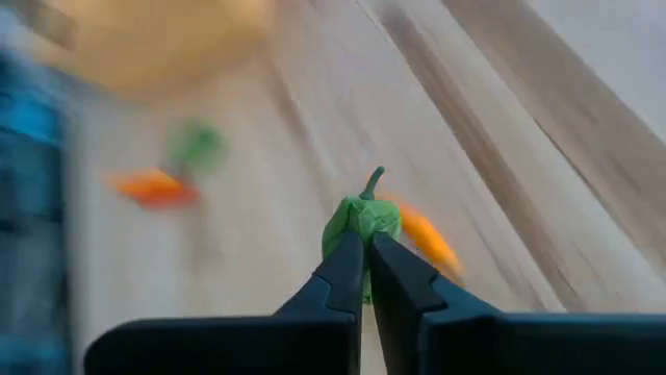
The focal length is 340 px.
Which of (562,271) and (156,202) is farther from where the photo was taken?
(156,202)

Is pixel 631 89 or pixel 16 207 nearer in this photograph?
pixel 631 89

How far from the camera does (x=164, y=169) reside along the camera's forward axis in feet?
0.94

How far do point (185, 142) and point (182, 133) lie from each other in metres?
0.01

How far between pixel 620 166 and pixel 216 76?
301mm

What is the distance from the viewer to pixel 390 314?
7.9cm

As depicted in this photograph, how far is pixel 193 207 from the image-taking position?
0.861 ft

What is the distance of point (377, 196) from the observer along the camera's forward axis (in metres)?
0.22

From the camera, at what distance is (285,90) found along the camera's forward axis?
0.27 m

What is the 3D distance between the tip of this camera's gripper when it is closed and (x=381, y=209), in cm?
1.3

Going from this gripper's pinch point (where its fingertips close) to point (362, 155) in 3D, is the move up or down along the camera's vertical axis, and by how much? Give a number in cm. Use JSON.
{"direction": "up", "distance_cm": 4.1}

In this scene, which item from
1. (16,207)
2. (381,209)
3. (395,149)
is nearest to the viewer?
(381,209)

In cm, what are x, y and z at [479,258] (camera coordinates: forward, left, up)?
(18.8, -7.8, -3.9)

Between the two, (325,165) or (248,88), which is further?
(248,88)

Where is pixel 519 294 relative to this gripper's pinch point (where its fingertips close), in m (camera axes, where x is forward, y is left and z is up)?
(0.068, -0.084, -0.037)

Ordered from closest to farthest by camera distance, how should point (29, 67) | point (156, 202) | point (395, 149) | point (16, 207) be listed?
point (395, 149) < point (156, 202) < point (16, 207) < point (29, 67)

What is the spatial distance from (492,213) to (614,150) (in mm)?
73

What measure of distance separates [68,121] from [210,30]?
0.20 metres

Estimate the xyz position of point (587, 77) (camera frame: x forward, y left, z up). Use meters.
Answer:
(0.200, -0.148, 0.067)

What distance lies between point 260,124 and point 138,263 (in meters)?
0.14

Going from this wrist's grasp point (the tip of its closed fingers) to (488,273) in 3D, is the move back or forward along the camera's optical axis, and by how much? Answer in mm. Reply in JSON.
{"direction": "forward", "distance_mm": 75}

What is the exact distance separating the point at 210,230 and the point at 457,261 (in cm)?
17.3

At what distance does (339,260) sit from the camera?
82mm

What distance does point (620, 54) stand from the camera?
0.20 metres

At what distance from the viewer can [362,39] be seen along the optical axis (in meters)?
0.26

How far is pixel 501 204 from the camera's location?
0.19m

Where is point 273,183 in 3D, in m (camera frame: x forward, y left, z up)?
(0.246, 0.049, 0.004)
